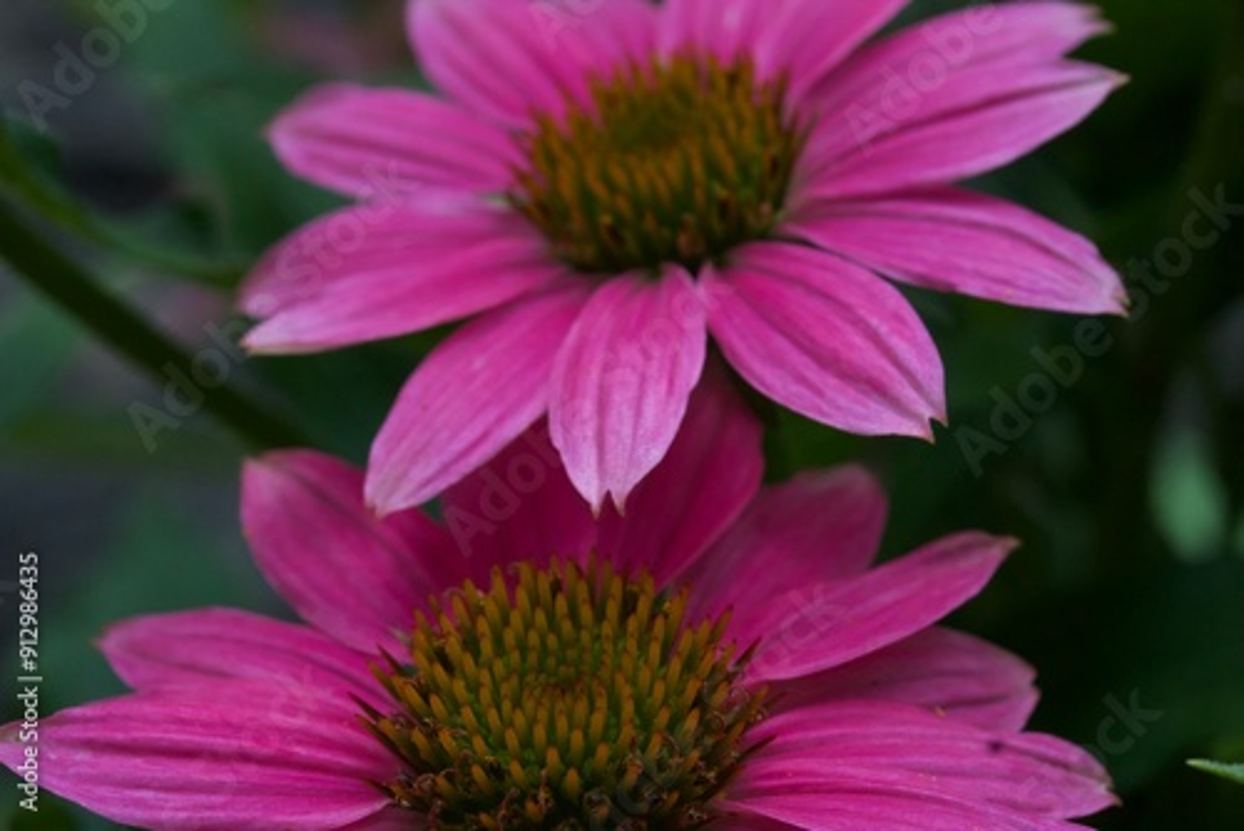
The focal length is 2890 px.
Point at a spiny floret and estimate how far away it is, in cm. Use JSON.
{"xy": [660, 165], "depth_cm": 31.5}
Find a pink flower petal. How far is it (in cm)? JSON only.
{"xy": [966, 250], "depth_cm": 29.4}
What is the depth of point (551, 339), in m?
0.299
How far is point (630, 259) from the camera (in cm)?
31.3
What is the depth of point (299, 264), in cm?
31.8
